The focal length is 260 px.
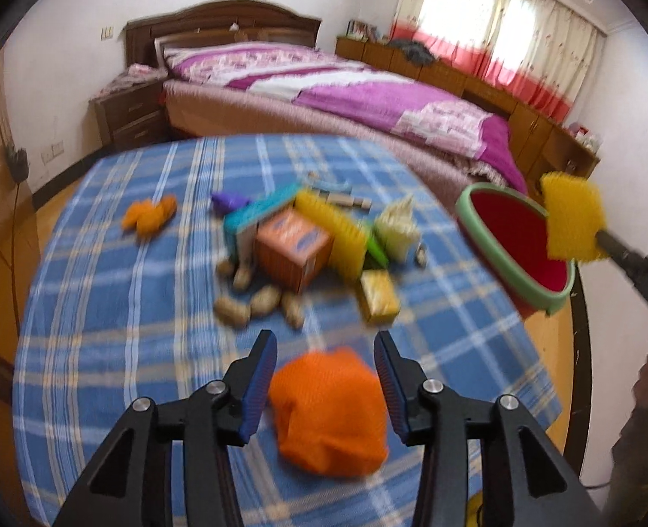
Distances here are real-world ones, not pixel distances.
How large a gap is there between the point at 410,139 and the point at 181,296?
80.7 centimetres

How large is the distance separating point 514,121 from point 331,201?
2989 mm

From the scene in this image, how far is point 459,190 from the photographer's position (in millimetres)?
690

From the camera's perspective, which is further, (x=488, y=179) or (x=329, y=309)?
(x=488, y=179)

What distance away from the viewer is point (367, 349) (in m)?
0.203

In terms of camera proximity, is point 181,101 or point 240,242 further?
point 181,101

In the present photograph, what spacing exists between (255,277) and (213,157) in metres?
0.247

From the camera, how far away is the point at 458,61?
2.172 meters

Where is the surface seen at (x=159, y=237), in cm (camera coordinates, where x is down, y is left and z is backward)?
(-2.9, 17.6, -24.3)

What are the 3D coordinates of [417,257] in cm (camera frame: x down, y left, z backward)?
(-0.7, -10.1, -27.4)

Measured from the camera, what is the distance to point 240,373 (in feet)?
0.272

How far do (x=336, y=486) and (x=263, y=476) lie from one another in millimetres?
49

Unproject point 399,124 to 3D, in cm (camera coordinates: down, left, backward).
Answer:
(-46.5, -25.0, -76.7)

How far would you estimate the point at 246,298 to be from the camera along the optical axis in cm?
21.6

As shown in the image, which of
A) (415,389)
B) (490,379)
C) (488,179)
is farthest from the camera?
(488,179)

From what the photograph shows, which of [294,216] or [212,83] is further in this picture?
[212,83]

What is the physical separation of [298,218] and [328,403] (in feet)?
0.492

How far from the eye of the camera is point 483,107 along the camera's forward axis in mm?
2136

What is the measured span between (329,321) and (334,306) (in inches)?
0.62

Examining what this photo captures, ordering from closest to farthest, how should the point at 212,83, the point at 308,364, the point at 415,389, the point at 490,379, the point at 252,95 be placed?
the point at 415,389 → the point at 308,364 → the point at 490,379 → the point at 252,95 → the point at 212,83

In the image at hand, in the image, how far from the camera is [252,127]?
38.44 inches

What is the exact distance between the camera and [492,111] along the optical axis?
210.1 cm

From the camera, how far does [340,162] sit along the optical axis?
401 mm
